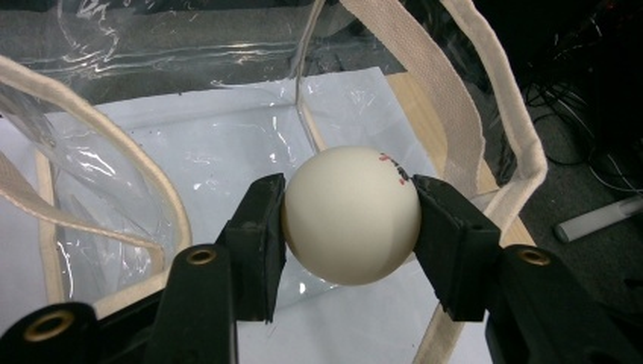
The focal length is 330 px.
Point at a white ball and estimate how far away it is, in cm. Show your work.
Pixel: (351, 219)
Edge pixels: (282, 216), (419, 216)
Size in pixels = 419 - 282 = 137 px
Physical size: about 3.5 cm
Depth = focal length * physical size / size in pixels = 330 * 3.5 / 137 = 8.4 cm
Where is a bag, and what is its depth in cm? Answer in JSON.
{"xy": [235, 85], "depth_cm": 35.6}
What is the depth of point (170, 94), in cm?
33.6
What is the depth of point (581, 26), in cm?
135.0
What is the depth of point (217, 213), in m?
0.297
